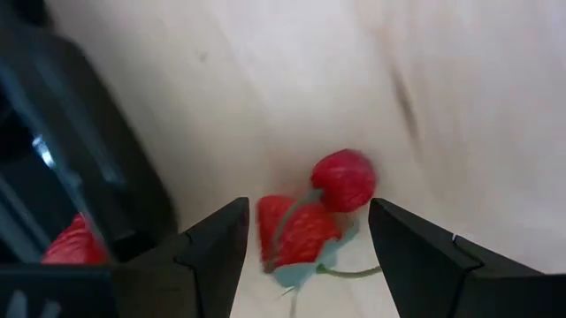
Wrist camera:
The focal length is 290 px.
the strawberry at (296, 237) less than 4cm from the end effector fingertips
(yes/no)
Yes
